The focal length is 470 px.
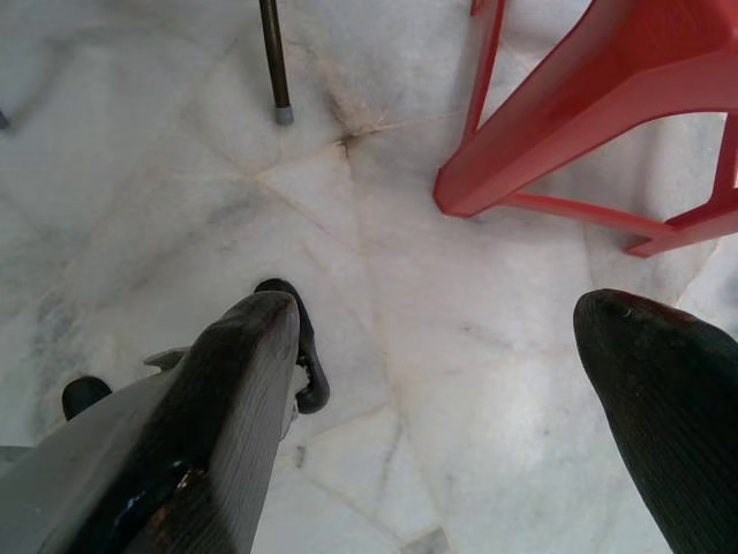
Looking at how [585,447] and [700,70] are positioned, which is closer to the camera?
[700,70]

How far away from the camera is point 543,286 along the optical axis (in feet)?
2.245

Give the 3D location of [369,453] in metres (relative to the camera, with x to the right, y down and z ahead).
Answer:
(-0.001, 0.260, 0.681)

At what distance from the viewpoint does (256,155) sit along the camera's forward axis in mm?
676

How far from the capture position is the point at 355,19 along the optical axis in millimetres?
674

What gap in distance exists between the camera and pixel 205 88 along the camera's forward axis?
67.3cm

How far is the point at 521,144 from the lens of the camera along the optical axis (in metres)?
0.430

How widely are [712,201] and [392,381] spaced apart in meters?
0.466

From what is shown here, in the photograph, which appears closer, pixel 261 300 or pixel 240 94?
pixel 261 300

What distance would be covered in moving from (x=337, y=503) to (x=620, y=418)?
67.8 cm

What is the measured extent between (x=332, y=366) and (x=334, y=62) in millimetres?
441

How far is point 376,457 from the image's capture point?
681 mm

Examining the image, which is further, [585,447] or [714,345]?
[585,447]

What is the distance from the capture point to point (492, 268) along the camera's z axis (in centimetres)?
68.0

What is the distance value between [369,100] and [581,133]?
0.375 metres

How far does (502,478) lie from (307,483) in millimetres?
287

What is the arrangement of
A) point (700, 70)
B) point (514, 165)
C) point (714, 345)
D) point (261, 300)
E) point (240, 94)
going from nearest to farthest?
1. point (714, 345)
2. point (261, 300)
3. point (700, 70)
4. point (514, 165)
5. point (240, 94)

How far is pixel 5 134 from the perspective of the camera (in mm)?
670

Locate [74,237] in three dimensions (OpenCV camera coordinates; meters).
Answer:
(-0.430, -0.055, 0.674)

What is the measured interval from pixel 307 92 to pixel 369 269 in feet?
0.893

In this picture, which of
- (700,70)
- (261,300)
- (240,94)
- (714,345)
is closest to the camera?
(714,345)

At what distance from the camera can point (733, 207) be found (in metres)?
0.506

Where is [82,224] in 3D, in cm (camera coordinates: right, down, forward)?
(-41.8, -7.4, 67.4)
